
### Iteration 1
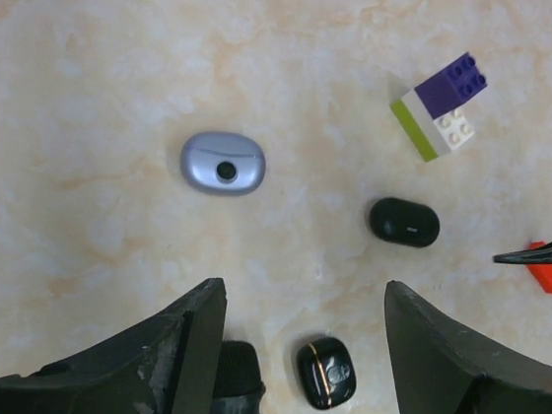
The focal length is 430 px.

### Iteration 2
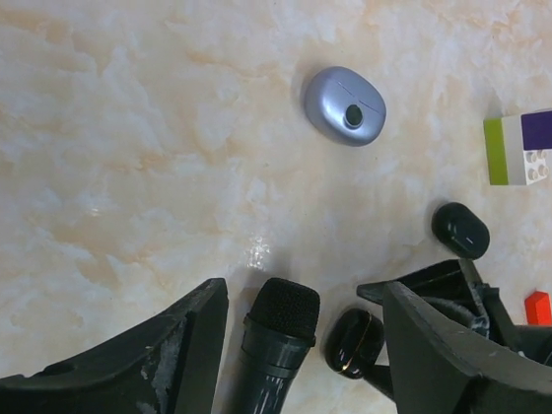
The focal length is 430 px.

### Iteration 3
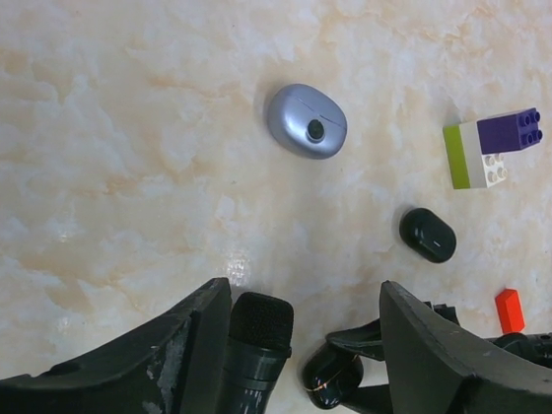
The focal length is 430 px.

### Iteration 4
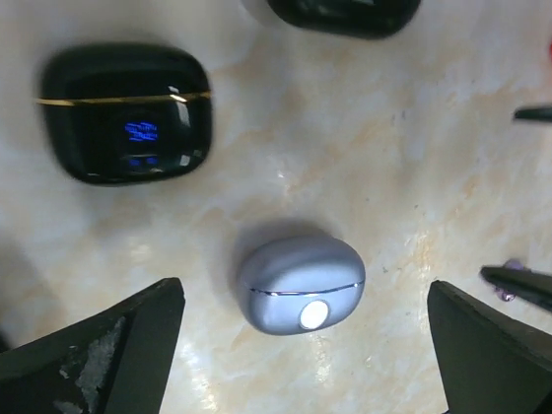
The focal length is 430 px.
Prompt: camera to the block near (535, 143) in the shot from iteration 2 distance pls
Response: 15 inches

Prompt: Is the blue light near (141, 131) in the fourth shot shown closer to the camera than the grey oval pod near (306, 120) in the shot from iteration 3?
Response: yes

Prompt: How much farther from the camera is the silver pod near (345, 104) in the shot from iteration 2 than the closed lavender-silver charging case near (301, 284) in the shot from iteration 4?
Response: 4 inches

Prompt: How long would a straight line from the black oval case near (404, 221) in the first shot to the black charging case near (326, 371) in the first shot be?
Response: 5 inches

